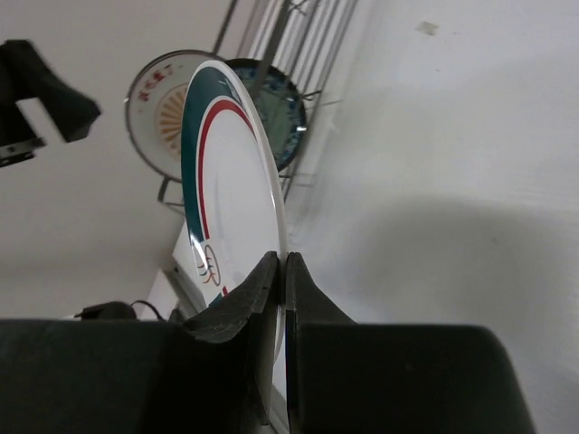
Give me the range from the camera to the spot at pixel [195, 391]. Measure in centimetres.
4.1 cm.
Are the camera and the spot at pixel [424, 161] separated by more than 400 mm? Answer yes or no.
No.
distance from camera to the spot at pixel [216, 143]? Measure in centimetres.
21.6 cm.
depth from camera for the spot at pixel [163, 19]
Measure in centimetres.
73.3 cm.
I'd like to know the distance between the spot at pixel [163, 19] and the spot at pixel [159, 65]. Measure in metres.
0.306 m.
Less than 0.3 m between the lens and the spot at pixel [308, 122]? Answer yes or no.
No.
